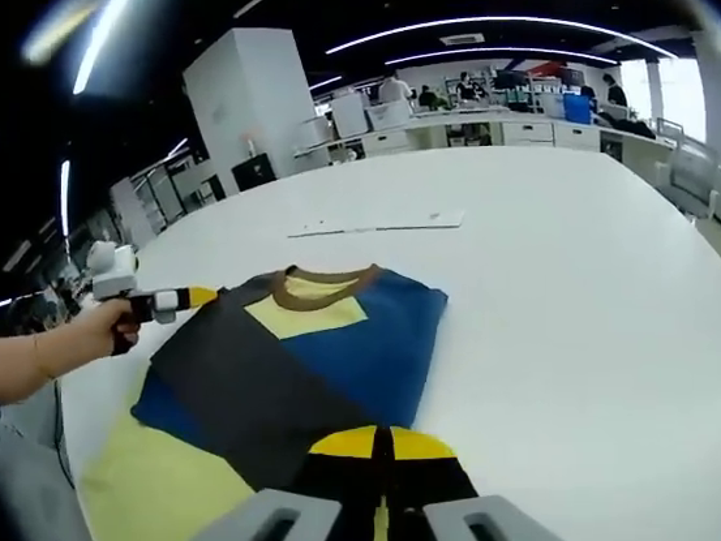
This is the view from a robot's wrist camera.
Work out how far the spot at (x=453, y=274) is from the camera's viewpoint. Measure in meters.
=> Depth: 0.266m.
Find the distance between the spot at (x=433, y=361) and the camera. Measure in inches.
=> The camera is 7.3in from the spot at (x=433, y=361).
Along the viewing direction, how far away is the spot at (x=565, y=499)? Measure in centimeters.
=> Maybe 7.3cm.
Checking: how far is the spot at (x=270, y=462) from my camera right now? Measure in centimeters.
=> I'd say 14.2cm.
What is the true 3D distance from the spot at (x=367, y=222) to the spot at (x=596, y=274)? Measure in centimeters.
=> Looks like 33.2cm.
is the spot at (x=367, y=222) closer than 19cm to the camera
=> no
